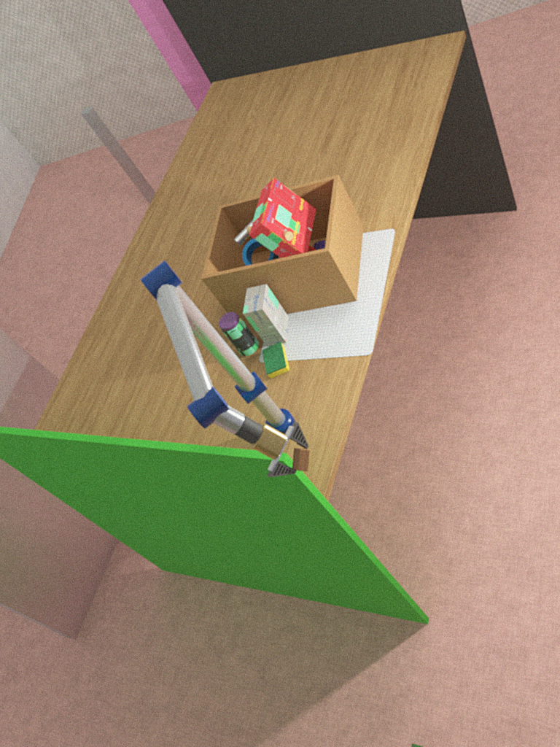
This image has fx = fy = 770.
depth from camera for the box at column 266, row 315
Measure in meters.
Roughly 2.15 meters.
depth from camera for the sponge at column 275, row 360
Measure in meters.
Roughly 2.20 meters.
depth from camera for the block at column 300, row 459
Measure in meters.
Roughly 1.56 meters.
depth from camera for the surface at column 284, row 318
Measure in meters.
Roughly 2.26 meters.
